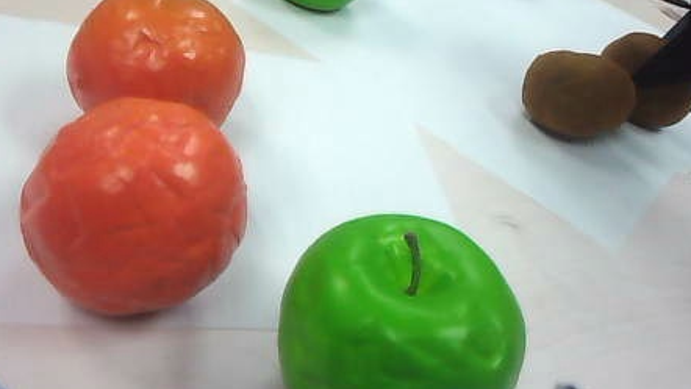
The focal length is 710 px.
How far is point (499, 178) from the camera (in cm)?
40.3
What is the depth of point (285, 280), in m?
0.298
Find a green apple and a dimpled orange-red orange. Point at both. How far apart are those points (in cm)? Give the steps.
Green apple: pixel (400, 328), depth ≈ 20.7 cm
Dimpled orange-red orange: pixel (133, 202), depth ≈ 22.6 cm
Difference in the image plane ≈ 9.0 cm
Depth difference = 22.6 − 20.7 = 1.9 cm
Straight-line distance = √(difference in the image plane² + depth difference²) = √(9.0² + 1.9²) = 9.2 cm
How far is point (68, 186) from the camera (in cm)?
23.0
